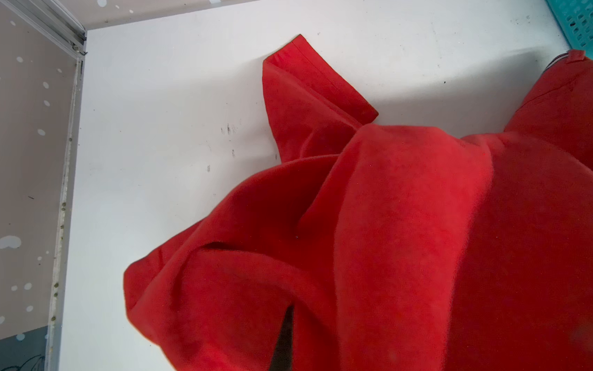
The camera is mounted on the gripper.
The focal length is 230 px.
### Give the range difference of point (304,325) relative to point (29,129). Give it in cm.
About -28.4 cm.

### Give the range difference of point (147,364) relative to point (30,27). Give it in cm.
About -8.9 cm.

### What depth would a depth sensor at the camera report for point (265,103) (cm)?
About 34.3 cm.

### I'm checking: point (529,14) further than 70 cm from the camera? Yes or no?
No.

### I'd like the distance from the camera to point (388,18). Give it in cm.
About 37.0 cm.

